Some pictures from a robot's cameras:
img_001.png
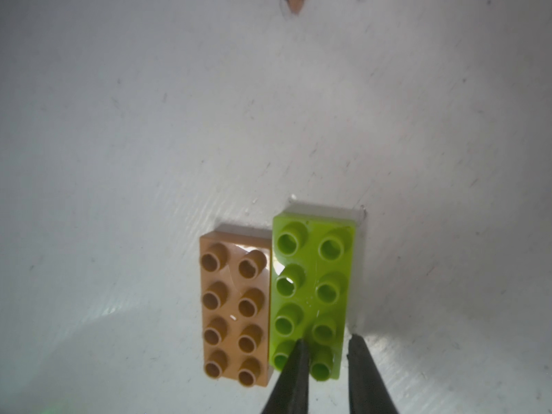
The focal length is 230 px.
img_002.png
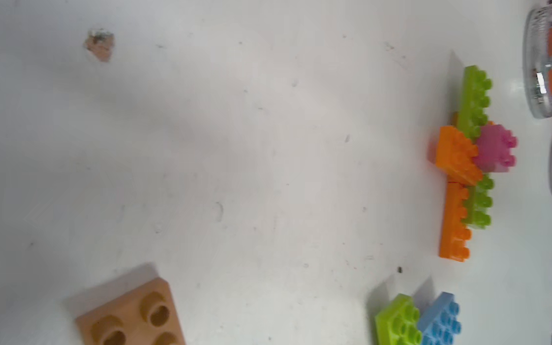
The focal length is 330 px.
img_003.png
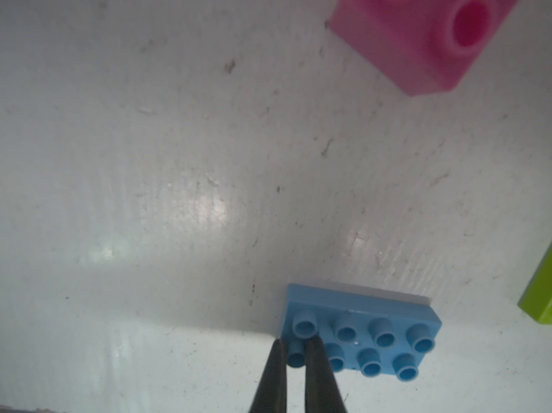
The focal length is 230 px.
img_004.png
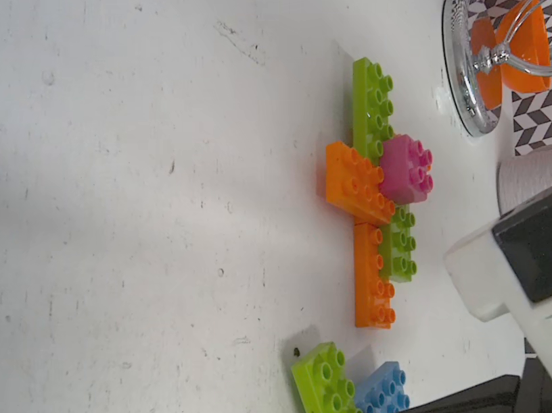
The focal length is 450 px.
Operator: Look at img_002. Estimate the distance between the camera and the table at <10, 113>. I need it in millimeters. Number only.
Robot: 97
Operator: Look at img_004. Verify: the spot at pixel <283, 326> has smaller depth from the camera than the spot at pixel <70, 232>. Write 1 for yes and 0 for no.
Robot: 0
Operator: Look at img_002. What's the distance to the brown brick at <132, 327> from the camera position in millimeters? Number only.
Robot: 115
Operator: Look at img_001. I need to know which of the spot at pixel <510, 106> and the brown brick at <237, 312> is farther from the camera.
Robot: brown brick at <237, 312>
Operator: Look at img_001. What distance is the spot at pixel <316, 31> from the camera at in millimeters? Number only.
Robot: 80
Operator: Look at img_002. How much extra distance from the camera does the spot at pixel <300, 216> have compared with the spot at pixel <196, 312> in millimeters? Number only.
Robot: 44
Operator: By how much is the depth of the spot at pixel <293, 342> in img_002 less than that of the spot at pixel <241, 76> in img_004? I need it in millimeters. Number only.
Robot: 59
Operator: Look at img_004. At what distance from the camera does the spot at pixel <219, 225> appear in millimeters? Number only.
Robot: 210
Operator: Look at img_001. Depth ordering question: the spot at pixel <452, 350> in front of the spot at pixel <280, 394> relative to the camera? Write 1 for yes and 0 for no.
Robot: 0
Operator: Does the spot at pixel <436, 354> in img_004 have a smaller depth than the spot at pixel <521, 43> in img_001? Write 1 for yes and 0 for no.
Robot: 0
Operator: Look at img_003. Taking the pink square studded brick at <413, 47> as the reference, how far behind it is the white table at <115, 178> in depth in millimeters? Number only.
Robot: 23
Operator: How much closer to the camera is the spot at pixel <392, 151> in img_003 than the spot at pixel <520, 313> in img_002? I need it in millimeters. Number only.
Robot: 399
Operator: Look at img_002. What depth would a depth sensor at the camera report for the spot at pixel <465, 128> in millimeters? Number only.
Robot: 301
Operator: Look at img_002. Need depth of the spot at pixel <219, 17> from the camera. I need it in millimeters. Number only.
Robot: 150
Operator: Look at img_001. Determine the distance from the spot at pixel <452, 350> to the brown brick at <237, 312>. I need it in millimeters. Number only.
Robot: 88
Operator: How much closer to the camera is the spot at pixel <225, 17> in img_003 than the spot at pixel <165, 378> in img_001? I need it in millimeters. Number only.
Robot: 69
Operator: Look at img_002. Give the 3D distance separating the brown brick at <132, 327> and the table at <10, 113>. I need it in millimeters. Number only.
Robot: 79
